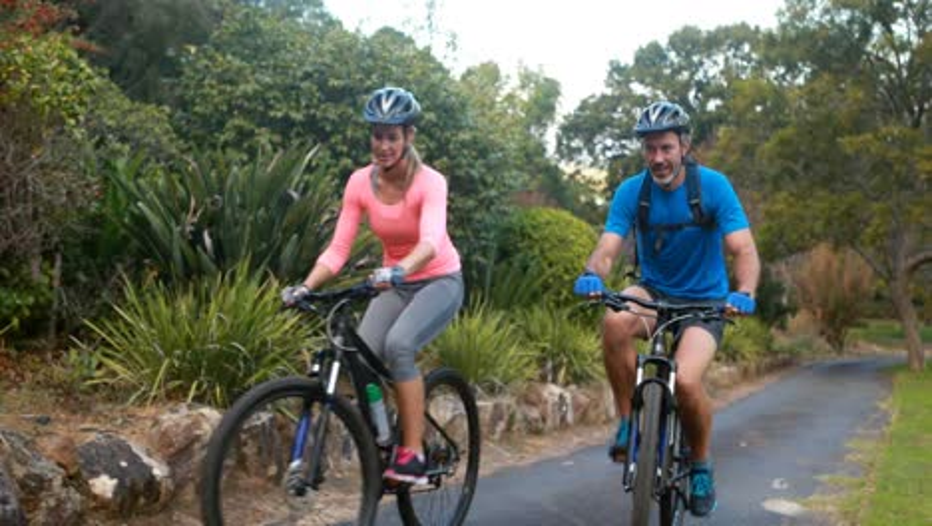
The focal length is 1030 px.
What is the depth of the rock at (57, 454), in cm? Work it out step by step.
Edges: (39, 437), (77, 471)
Real size ≈ 24.8 cm
Size in pixels = √((77 - 39)² + (471 - 437)²) = 51 px
Depth = focal length × real size / size in pixels = 1030 × 24.8 / 51 = 500.9 cm
